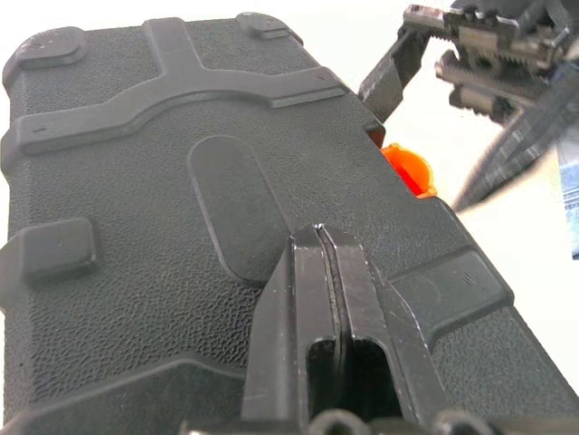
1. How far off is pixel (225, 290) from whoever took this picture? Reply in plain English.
The camera is separated from pixel (225, 290) by 96 millimeters.
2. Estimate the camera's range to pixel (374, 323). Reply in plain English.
Seen from the camera, pixel (374, 323) lies at a depth of 61 millimeters.
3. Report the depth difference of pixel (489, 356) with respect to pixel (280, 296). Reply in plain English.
The distance from the camera to pixel (489, 356) exceeds that to pixel (280, 296) by 29 millimeters.
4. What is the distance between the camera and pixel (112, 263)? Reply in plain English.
From the viewpoint of this photo, pixel (112, 263) is 98 millimeters away.
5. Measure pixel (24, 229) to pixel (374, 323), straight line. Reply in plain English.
distance from pixel (24, 229) to pixel (374, 323) is roughly 96 millimeters
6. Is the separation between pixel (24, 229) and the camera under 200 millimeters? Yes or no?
Yes.
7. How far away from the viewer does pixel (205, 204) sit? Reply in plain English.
The camera sees pixel (205, 204) at a depth of 112 millimeters.
